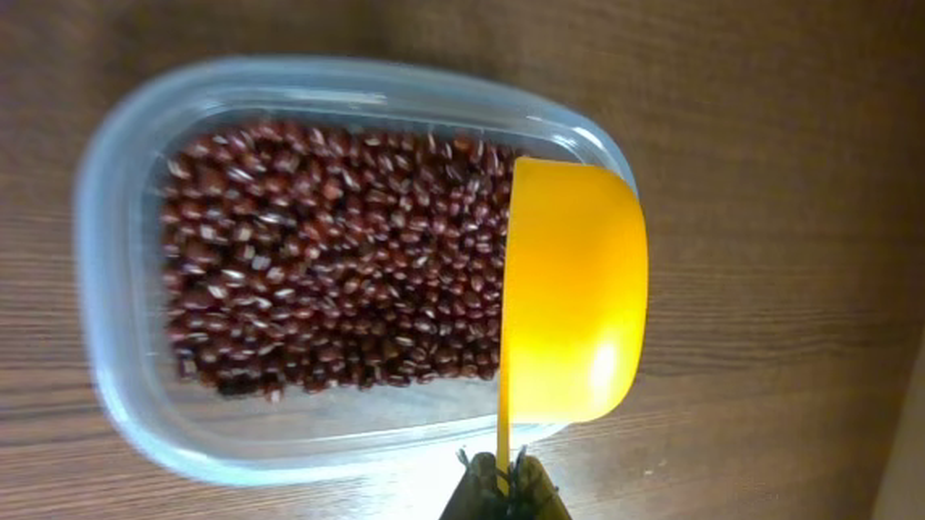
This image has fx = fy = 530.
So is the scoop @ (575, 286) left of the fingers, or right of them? Right.
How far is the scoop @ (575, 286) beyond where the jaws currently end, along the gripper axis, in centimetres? 2.0 cm.
